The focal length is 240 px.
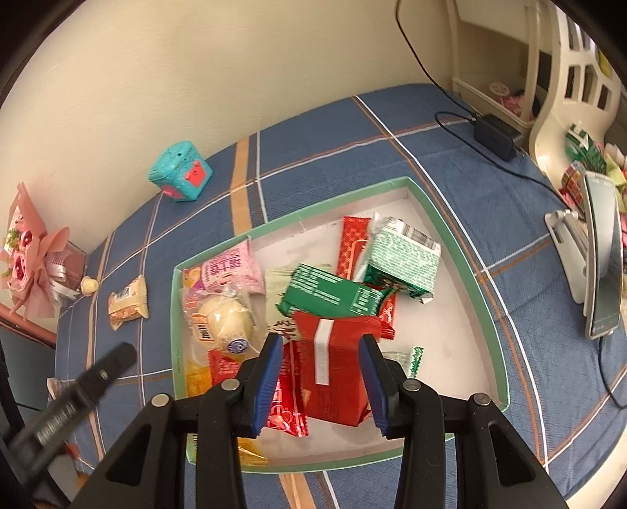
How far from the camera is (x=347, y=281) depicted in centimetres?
17.6

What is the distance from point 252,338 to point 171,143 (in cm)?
45.0

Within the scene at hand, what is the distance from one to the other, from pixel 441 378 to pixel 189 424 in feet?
0.59

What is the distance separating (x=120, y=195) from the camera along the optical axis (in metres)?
0.42

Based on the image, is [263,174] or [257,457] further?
[263,174]

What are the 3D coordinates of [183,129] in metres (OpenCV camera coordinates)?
(-0.267, -0.293, 0.360)

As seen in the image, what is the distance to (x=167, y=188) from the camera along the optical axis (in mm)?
328

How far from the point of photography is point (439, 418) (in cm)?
5.5

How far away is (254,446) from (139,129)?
56.5 cm

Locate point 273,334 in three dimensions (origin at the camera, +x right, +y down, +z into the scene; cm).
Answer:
(-2.1, 2.9, 11.4)

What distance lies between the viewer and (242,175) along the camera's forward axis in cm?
33.2

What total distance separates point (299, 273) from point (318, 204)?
0.285ft

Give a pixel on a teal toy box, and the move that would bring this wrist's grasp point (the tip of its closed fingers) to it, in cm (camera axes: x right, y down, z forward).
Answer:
(180, 172), offset (-21.5, -19.8, 17.9)

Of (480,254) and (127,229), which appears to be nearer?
(480,254)

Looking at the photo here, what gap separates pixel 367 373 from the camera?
9.3 cm

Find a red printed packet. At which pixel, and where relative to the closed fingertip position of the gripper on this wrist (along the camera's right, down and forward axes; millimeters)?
[288,396], offset (-22, 48, 25)

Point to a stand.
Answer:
(567,254)

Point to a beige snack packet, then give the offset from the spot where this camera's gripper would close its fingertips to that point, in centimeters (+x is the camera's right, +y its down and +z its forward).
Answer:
(127, 302), offset (-27.7, 0.2, 14.1)

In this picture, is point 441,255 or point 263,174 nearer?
point 441,255

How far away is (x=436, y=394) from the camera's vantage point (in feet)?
0.22

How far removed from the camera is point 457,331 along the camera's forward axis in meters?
0.17
